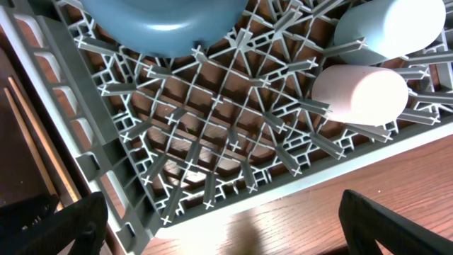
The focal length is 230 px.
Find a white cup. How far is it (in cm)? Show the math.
Position in the image: (364, 91)
Edge pixels: (356, 123), (363, 66)
Apparent size = sqrt((363 - 356)^2 + (123 - 66)^2) = 57 px
Real size ≈ 6.0 cm
Depth = focal length * real size / apparent size = 230 * 6.0 / 57 = 24.2 cm
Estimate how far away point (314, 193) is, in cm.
36.2
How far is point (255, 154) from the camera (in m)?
0.34
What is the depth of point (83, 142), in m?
0.28
